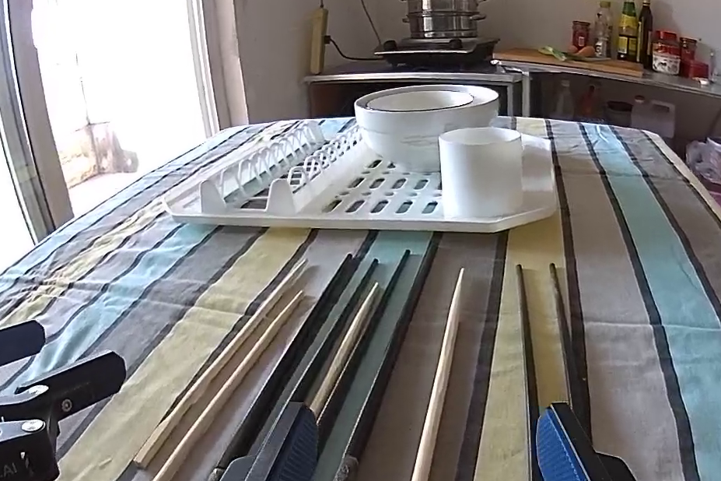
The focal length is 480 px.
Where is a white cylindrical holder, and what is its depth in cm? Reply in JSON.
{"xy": [480, 163], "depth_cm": 34.5}
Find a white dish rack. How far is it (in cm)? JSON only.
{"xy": [251, 187], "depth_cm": 46.2}
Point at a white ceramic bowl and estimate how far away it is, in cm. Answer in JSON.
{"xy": [397, 121], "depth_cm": 42.4}
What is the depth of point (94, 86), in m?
2.261
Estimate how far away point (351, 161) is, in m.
0.509
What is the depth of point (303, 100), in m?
1.471
